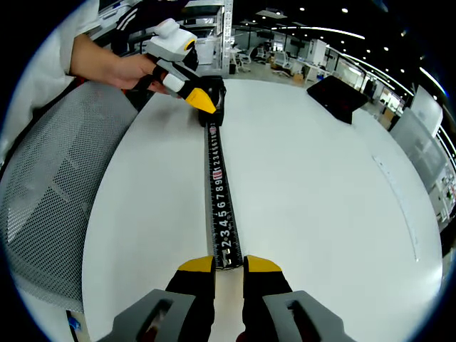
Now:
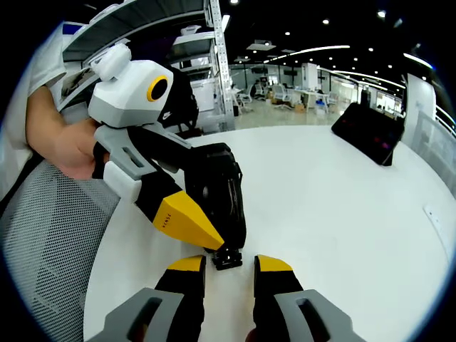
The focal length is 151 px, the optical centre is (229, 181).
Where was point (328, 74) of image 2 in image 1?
[337, 55]
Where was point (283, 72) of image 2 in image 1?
[289, 41]
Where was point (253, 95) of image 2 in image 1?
[253, 57]
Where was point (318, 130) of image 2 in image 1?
[297, 90]
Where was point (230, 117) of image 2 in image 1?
[225, 72]
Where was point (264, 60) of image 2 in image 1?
[272, 27]
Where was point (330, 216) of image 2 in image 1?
[280, 127]
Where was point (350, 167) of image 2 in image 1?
[309, 113]
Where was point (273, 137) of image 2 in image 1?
[256, 87]
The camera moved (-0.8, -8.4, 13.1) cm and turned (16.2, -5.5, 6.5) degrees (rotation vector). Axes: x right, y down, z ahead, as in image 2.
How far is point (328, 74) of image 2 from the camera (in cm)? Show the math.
Match in image 1: (337, 55)
Lens distortion: too large to triangulate
Depth by eye ≈ 339.1 cm
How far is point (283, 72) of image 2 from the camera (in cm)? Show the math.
Match in image 1: (289, 41)
Lens distortion: too large to triangulate
Depth by eye ≈ 422.3 cm
